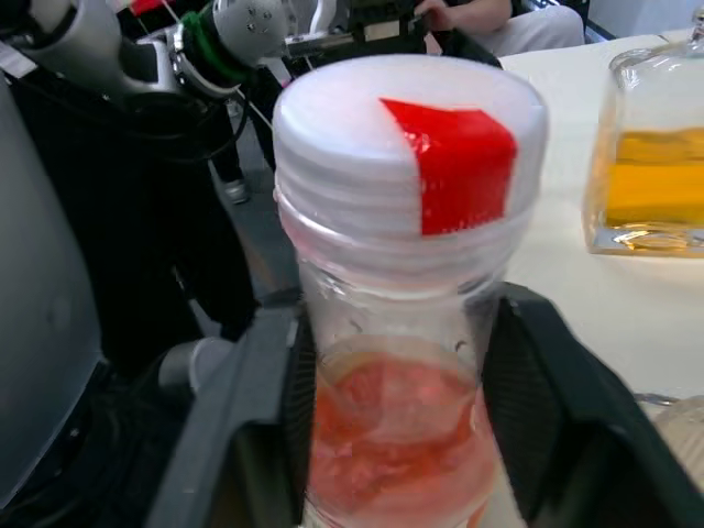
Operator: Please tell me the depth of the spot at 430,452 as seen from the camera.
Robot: ~8.9 cm
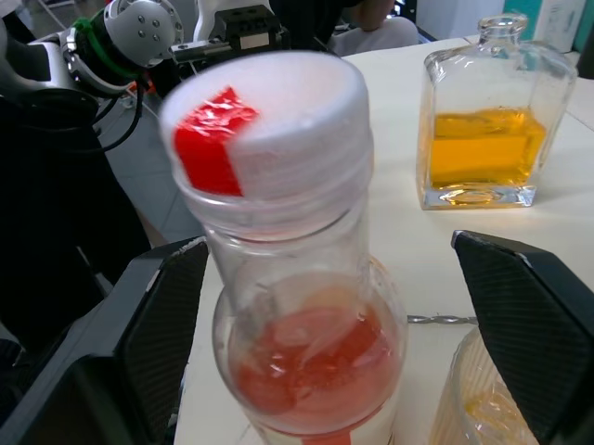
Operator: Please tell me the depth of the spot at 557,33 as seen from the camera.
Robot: ~48.6 cm
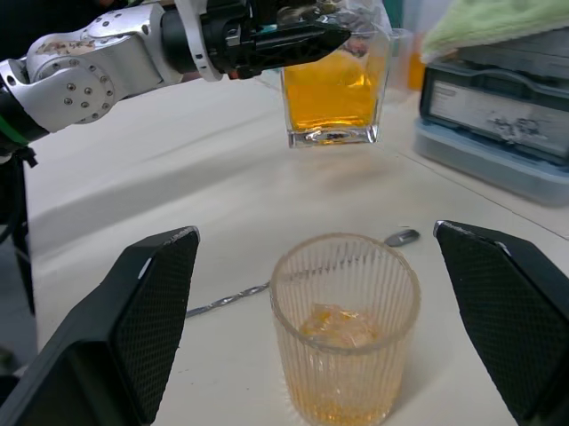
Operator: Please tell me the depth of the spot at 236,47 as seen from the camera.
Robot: ~23.9 cm
